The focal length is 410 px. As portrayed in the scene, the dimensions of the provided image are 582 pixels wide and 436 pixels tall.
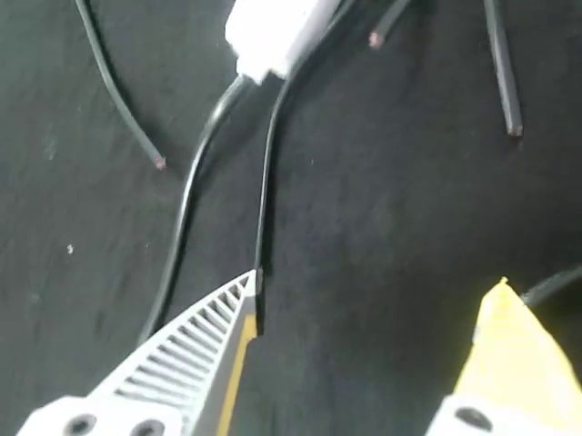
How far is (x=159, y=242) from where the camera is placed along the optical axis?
0.555ft

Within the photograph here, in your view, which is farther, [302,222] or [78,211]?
[78,211]

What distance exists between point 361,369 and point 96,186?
13.1 centimetres

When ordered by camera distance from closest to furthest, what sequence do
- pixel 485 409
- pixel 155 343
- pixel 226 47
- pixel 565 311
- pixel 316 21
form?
pixel 485 409 → pixel 155 343 → pixel 565 311 → pixel 316 21 → pixel 226 47

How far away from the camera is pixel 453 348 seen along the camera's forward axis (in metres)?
0.136

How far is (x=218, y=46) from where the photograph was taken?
6.83 inches

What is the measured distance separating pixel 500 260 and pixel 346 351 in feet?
0.196

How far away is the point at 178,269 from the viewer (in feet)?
0.542

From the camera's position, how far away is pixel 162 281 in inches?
6.50

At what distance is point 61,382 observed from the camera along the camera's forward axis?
6.81 inches

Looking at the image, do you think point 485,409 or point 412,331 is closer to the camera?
point 485,409

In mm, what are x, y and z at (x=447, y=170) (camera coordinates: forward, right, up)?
(144, 58, 15)

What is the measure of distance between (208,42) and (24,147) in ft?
0.329

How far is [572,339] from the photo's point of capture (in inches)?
5.02

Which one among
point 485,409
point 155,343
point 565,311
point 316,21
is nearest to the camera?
point 485,409

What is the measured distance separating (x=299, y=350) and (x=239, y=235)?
0.048 meters

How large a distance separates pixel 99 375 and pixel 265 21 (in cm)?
15.2

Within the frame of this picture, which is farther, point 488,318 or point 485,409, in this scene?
point 488,318

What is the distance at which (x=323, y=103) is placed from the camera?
15.9 centimetres

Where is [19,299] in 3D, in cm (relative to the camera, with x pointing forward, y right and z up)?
(18.4, -11.5, -3.8)

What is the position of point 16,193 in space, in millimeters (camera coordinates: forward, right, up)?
(191, -121, 9)

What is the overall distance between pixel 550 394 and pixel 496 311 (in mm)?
28

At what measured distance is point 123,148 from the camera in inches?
7.07
